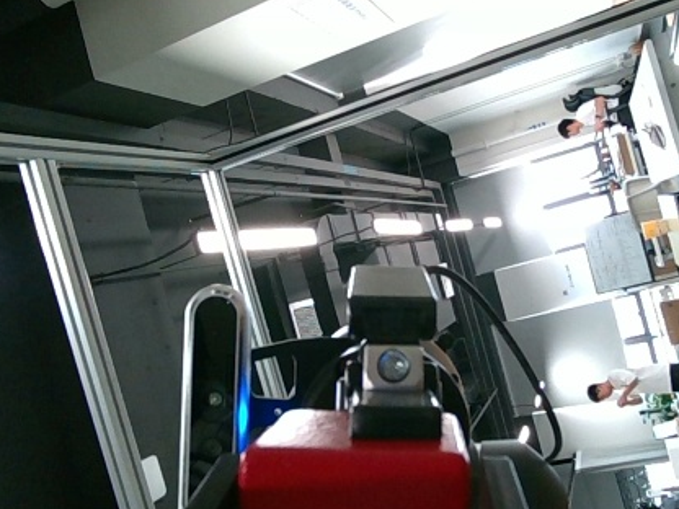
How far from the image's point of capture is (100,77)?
3.378m

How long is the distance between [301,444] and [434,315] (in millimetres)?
48

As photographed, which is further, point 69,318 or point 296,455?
point 69,318

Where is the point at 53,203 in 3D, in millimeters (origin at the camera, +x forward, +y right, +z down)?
(1142, -488, -88)

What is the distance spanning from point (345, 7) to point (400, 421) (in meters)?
3.253

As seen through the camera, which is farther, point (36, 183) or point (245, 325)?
point (36, 183)

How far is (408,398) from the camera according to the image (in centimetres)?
14.9

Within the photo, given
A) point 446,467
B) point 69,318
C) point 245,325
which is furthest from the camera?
point 69,318

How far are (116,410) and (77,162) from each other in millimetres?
448

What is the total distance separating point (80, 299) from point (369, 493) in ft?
3.590

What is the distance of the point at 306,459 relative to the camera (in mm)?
140

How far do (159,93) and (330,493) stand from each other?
3.915 meters

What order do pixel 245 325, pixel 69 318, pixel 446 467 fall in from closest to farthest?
1. pixel 446 467
2. pixel 245 325
3. pixel 69 318

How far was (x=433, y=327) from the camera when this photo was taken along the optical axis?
164 millimetres

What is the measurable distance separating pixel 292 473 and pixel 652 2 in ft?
4.353

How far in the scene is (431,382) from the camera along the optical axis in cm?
17.3

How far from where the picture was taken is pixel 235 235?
1.639 meters

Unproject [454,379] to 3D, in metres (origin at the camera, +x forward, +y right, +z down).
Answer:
(0.266, 0.049, 0.053)

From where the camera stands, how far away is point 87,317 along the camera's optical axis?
1132 millimetres

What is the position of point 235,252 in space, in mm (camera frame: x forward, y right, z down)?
(1628, -256, -6)

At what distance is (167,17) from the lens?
315.7 cm

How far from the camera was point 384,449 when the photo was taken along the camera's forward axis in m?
0.140
